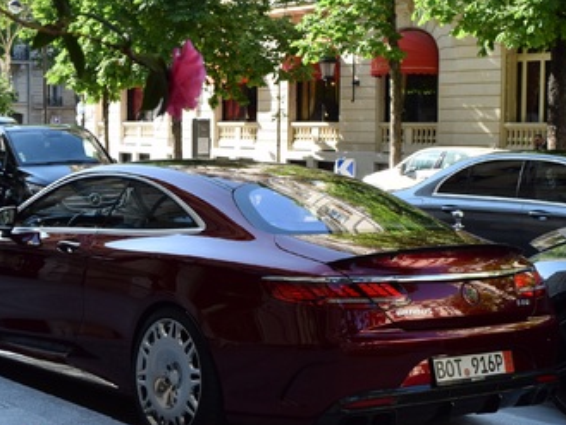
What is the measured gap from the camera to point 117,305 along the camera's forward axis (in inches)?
310

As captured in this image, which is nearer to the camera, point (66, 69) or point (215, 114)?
point (66, 69)

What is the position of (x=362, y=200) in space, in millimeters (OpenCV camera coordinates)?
(439, -67, 8002)

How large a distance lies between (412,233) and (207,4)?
26.0 metres

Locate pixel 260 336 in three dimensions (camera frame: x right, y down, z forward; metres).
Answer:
(-0.11, 0.59, 6.79)

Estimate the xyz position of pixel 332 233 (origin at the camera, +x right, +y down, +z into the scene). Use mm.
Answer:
(252, 105, 7269)

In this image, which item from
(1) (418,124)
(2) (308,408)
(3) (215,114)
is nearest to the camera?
(2) (308,408)

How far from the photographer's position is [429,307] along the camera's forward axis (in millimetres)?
6825

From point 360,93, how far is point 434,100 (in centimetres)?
279

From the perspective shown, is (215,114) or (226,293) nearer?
(226,293)

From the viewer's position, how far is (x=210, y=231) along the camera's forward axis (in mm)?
7511

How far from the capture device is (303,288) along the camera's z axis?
264 inches

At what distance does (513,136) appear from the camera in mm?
38917

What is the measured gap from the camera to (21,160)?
20822 mm

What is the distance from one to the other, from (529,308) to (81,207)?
2.91 metres

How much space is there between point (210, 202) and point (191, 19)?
25.1m

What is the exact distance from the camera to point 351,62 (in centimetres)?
4471

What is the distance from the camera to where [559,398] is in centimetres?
869

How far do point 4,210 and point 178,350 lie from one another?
2.73 metres

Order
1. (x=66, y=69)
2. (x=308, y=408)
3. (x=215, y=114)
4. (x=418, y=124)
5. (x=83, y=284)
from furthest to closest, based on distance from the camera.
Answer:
(x=215, y=114)
(x=418, y=124)
(x=66, y=69)
(x=83, y=284)
(x=308, y=408)

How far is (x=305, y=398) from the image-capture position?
21.8ft

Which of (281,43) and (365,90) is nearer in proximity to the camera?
(281,43)

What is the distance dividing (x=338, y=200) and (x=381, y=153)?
35382mm
